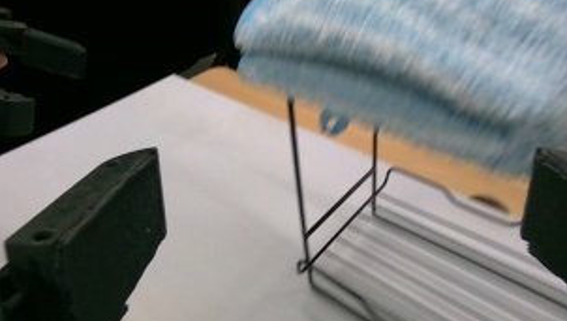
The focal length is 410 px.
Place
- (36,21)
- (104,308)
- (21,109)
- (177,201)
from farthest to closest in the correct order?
1. (36,21)
2. (177,201)
3. (21,109)
4. (104,308)

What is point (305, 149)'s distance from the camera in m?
0.526

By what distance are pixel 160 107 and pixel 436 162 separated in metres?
0.422

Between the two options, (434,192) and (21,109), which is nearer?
(21,109)

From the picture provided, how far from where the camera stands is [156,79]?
1.793 m

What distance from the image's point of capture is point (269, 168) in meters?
0.504

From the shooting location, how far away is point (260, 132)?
1.855 feet

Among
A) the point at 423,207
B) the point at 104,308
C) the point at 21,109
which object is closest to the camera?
the point at 104,308

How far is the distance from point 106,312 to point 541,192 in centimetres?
8.8

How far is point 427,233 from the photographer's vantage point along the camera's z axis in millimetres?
396

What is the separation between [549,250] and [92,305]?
0.088 meters

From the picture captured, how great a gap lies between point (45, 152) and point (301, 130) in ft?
1.165

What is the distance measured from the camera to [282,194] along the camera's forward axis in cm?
46.4

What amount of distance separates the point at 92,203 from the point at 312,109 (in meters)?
0.576

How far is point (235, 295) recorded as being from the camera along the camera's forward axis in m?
0.369

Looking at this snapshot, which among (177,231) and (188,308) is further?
(177,231)

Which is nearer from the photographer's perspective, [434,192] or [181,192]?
[434,192]

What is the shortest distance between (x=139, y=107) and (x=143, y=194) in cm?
61.5

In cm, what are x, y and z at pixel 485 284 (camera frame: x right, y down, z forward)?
(17.3, 10.6, 34.7)

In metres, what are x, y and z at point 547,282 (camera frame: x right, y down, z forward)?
(0.224, 0.104, 0.339)

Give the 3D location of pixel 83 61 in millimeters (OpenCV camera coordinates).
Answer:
(-141, -71, 291)

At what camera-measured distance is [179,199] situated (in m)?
0.476

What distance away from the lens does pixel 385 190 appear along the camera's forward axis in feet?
1.477
